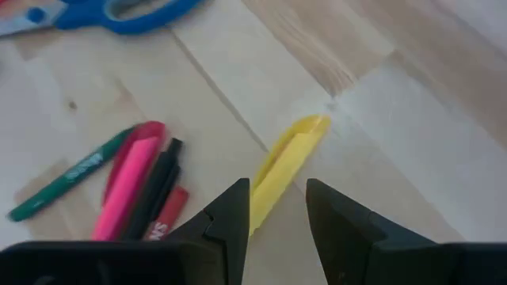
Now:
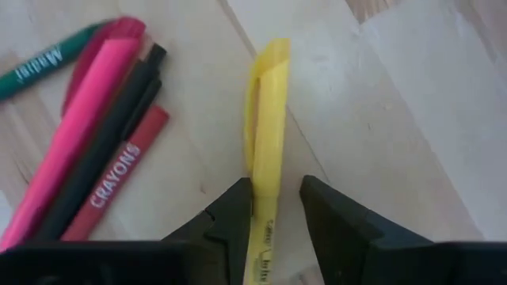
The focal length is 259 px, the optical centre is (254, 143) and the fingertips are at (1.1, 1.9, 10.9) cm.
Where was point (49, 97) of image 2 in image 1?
[91, 191]
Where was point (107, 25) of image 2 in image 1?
[136, 130]
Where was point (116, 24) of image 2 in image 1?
[142, 127]
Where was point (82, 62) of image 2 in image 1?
[118, 159]
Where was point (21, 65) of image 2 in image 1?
[71, 169]
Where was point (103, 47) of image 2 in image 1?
[133, 146]
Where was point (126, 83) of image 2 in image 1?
[152, 172]
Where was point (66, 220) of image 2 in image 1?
out of view
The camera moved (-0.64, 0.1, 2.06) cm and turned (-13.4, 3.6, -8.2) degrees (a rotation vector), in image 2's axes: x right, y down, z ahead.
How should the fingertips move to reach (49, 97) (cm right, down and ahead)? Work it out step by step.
Match in image 1: (91, 191)
Lens distortion: small
Without the rotation = (91, 191) rotated by (13.4, -3.6, 8.2) degrees = (67, 105)
Shift in x = 67 − 49 = 18 px
Pixels from centre = 67 − 254 = -187 px
Depth = (focal length × move right − pixels from centre × move ahead) ÷ shift = (259 × (-0.64) − (-187) × 2.06) ÷ 18 = (-165.76 − (-385.22)) ÷ 18 = 219.46 ÷ 18 = 12.2 cm
Right of the camera = (x − centre x) × depth ÷ focal length = (49 − 254) × 12.2 ÷ 259 = -9.7 cm
Down from the camera = (y − centre y) × depth ÷ focal length = (97 − 143) × 12.2 ÷ 259 = -2.2 cm
From the fingertips = (right, down, depth) − fingertips = (-9.7, -2.2, 12.2) − (1.1, 1.9, 10.9) = (-10.8, -4.1, 1.3) cm
Between the fingers? no
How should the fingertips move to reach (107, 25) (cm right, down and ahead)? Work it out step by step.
Match in image 1: (136, 130)
Lens distortion: small
Without the rotation = (136, 130) rotated by (13.4, -3.6, 8.2) degrees = (117, 46)
Shift in y = 46 − 25 = 21 px
Pixels from centre = 46 − 143 = -97 px
Depth = (focal length × move down − pixels from centre × move ahead) ÷ shift = (259 × 0.1 − (-97) × 2.06) ÷ 21 = (25.9 − (-199.82)) ÷ 21 = 225.72 ÷ 21 = 10.7 cm
Right of the camera = (x − centre x) × depth ÷ focal length = (107 − 254) × 10.7 ÷ 259 = -6.1 cm
Down from the camera = (y − centre y) × depth ÷ focal length = (25 − 143) × 10.7 ÷ 259 = -4.9 cm
From the fingertips = (right, down, depth) − fingertips = (-6.1, -4.9, 10.7) − (1.1, 1.9, 10.9) = (-7.2, -6.8, -0.2) cm
Between the fingers? no
